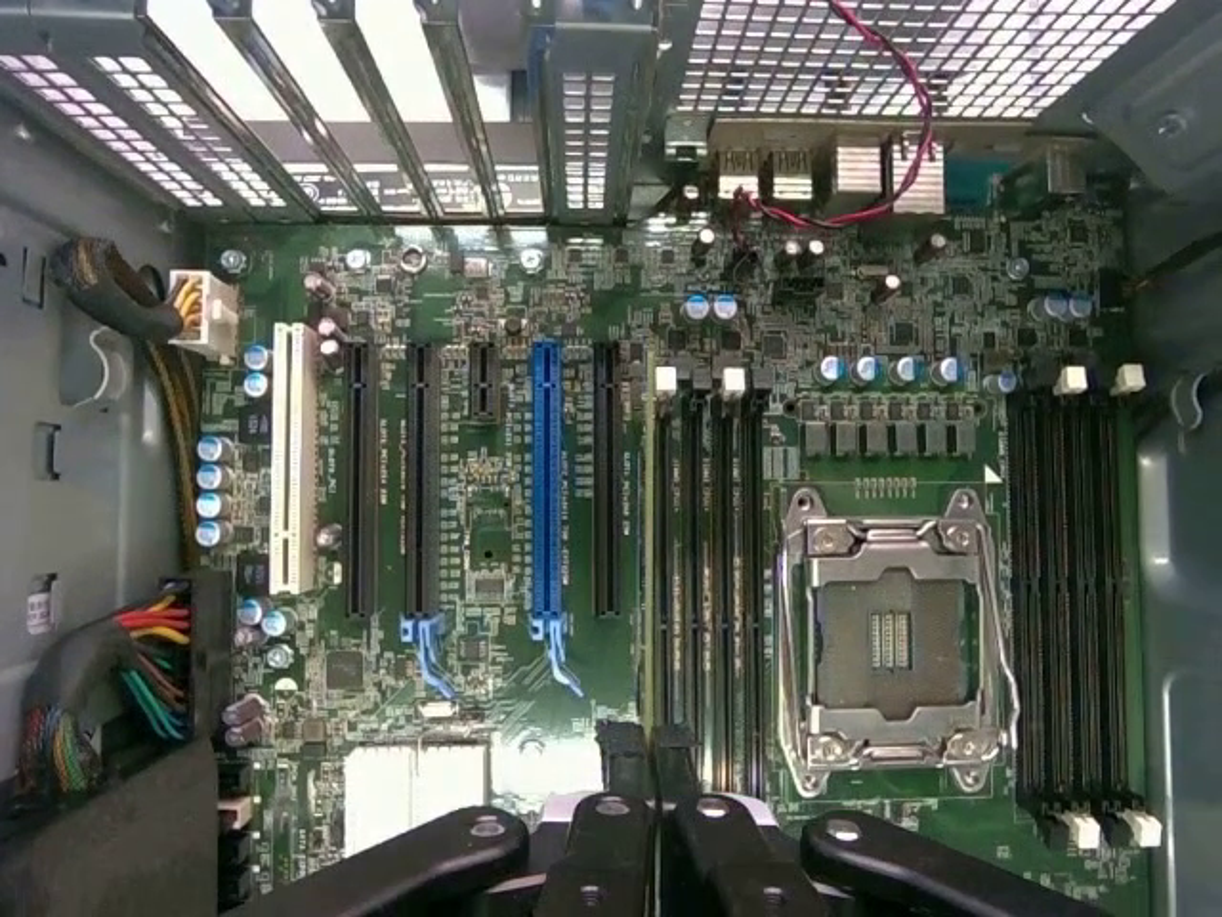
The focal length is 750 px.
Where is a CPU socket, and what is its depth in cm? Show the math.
Location: (892, 660)
Edges: (892, 518), (898, 766)
Apparent size = √((898 - 892)² + (766 - 518)²) = 248 px
True size ≈ 8.3 cm
Distance = focal length × true size / apparent size = 750 × 8.3 / 248 = 25.1 cm
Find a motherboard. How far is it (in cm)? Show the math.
Location: (697, 476)
Edges: (235, 574), (1130, 555)
Apparent size = √((1130 - 235)² + (574 - 555)²) = 895 px
True size ≈ 30.3 cm
Distance = focal length × true size / apparent size = 750 × 30.3 / 895 = 25.4 cm
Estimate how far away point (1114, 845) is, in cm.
23.8
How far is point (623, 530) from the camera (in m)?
0.252
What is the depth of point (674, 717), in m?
0.249
